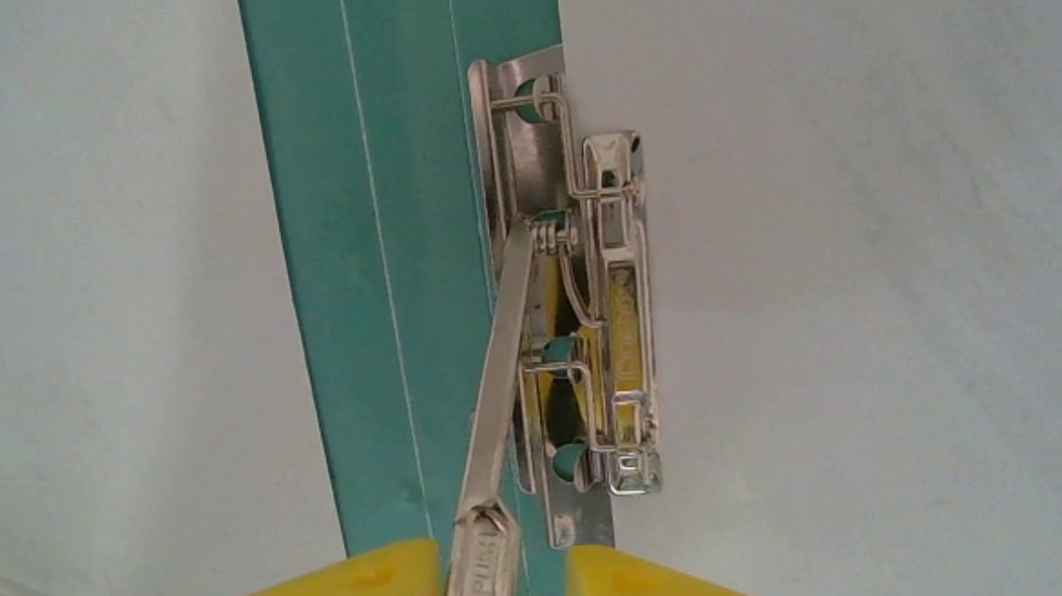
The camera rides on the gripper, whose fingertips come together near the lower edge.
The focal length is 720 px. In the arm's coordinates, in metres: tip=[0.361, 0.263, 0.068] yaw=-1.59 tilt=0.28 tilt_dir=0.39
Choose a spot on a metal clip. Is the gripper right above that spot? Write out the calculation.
Metal clip: pixel (600, 316)
Going straight down, the gripper lands at: (504, 578)
Error right in the picture ~ 0.012 m
Error up in the picture ~ 0.026 m
Picture right, in the arm's axes = (cos(yaw), sin(yaw)) = (cos(-1.59), sin(-1.59)) = (-0.019, -1.000)
Picture up, in the arm's axes = (-sin(yaw), cos(yaw)) = (1.000, -0.019)
Move = error right * picture right + error up * picture up = 0.012 * (-0.019, -1.000) + 0.026 * (1.000, -0.019) = (0.026, -0.012) m
Target = tip + move = (0.361, 0.263) + (0.026, -0.012) = (0.387, 0.251) m
Distance to move = sqrt(0.026**2 + (-0.012)**2) = 0.029 m
Lined up (within 0.02 m)? 0.029 >= 0.02, so no
